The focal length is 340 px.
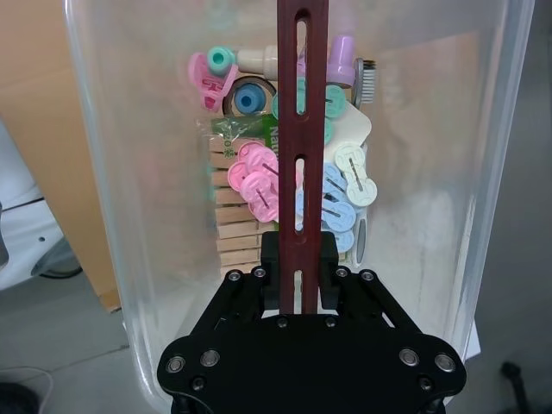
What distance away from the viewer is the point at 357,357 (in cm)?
10.7

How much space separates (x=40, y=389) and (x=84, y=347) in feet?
0.589

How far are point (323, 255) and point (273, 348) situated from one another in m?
0.058

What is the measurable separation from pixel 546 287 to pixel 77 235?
1.556m

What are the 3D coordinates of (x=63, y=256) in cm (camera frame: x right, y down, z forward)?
(-49.2, 11.4, 78.4)

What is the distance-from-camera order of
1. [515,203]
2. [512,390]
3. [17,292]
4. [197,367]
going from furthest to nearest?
1. [512,390]
2. [515,203]
3. [17,292]
4. [197,367]

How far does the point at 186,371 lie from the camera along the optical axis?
104 millimetres

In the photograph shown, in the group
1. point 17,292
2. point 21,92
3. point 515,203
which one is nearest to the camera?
point 21,92

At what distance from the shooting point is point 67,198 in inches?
17.07

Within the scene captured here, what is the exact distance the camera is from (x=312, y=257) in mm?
159

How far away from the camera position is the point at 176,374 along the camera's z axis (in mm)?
104

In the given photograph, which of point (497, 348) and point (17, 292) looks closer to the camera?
point (17, 292)

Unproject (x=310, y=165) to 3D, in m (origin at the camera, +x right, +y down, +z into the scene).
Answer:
(0.016, -0.019, 0.148)

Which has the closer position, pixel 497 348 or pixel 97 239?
pixel 97 239

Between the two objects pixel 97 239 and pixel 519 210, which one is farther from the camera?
pixel 519 210

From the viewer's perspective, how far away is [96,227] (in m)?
0.450

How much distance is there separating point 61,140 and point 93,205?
89 millimetres

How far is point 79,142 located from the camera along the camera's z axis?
1.384 feet

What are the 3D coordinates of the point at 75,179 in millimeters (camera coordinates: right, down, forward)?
(-254, -36, 431)

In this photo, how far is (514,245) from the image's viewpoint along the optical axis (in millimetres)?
1205

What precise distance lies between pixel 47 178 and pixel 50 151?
34 millimetres

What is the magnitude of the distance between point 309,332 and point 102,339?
108.8 cm

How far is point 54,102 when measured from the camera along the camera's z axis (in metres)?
0.406
